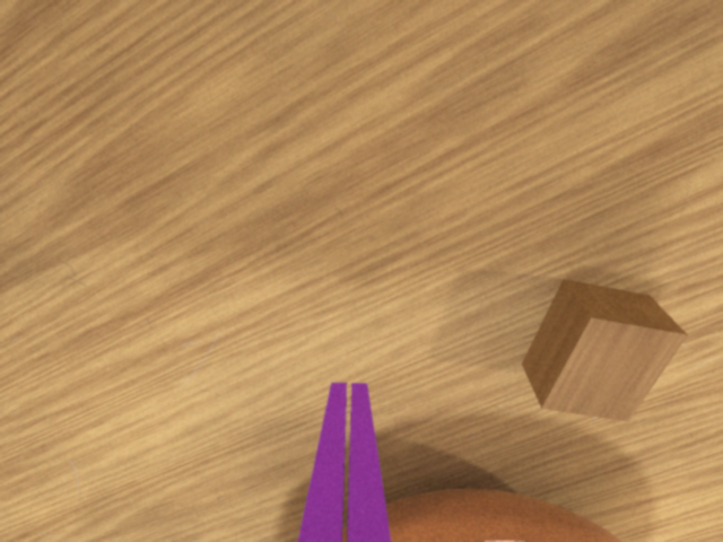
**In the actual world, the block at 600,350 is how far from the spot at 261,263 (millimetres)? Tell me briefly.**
102 millimetres or so.

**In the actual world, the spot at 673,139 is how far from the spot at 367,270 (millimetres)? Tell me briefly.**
91 millimetres or so.

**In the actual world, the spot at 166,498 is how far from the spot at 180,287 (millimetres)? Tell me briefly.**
107 millimetres or so.

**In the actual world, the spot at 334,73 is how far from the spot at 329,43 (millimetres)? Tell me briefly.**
7 millimetres or so.

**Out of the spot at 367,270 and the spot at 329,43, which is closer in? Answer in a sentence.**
The spot at 329,43 is closest.

